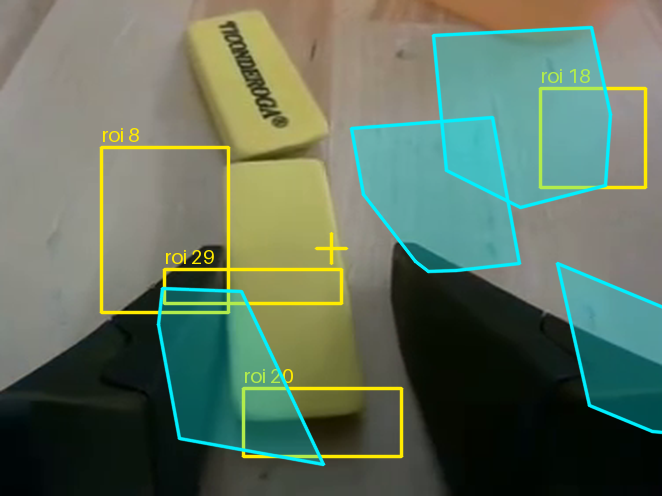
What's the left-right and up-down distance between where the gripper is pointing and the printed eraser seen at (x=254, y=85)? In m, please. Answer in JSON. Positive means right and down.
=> {"right_m": -0.013, "down_m": -0.029}
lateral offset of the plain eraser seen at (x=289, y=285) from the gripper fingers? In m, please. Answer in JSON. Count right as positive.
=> {"right_m": -0.006}
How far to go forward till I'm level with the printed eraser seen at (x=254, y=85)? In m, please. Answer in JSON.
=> {"estimate_m": 0.038}
